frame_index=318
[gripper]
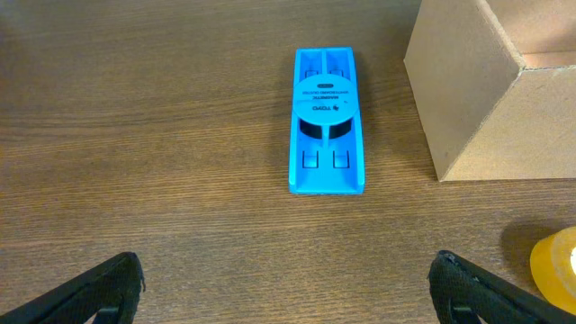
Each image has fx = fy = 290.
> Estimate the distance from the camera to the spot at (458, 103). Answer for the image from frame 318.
0.190 m
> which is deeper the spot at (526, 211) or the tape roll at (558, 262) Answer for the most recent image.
the spot at (526, 211)
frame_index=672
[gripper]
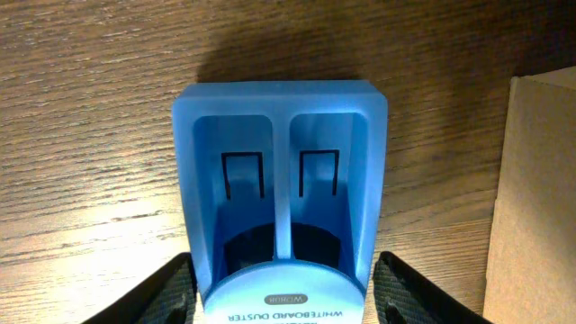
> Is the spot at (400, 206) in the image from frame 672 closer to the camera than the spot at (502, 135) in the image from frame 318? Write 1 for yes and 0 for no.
1
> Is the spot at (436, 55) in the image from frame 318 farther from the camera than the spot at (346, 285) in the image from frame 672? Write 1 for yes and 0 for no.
1
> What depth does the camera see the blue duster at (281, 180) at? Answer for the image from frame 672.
0.073 m
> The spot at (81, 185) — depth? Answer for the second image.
0.098 m
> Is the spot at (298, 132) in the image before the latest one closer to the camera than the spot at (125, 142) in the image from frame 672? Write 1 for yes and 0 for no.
0
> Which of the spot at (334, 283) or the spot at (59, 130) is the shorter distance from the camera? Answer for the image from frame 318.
the spot at (334, 283)
